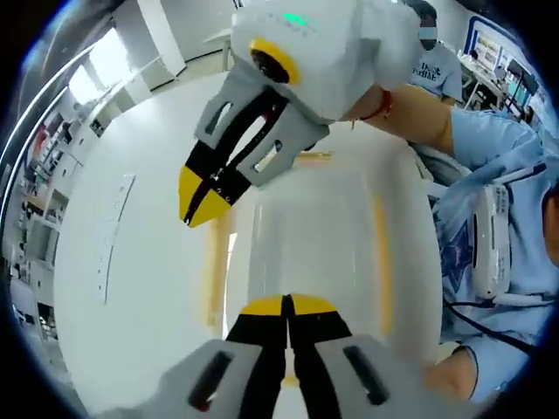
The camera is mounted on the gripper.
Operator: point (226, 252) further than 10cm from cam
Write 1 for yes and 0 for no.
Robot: 1
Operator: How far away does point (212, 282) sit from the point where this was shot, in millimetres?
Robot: 205mm
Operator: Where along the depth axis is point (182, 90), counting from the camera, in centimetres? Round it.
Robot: 48cm
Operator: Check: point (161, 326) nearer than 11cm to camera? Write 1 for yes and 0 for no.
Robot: 0
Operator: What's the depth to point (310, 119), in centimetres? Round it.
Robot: 10cm
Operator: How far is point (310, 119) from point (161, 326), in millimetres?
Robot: 306mm
